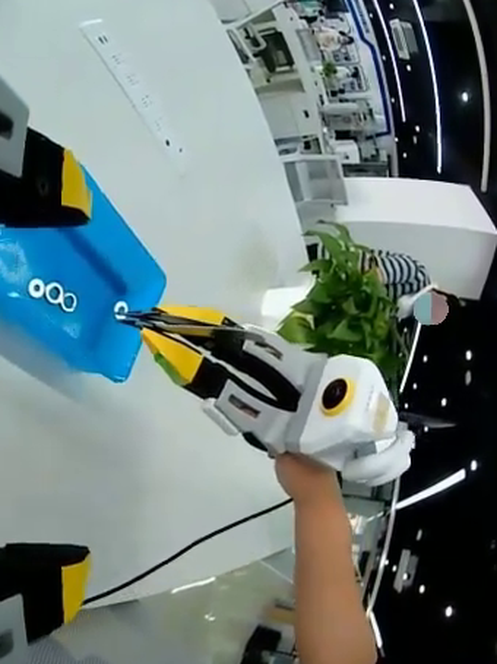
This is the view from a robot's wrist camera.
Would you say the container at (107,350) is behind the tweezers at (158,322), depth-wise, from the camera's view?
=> yes
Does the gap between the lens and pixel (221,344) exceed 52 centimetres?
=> no
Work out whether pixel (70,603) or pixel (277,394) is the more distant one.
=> pixel (277,394)
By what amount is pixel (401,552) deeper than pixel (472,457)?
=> ~123.4 centimetres
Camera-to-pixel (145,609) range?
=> ~28.2 centimetres
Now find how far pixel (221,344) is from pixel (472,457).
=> ~444.0 centimetres
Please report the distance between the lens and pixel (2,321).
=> ~18.4 centimetres
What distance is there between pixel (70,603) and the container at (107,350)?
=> ~23.7 centimetres
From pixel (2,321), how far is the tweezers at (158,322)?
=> ~12.9 centimetres
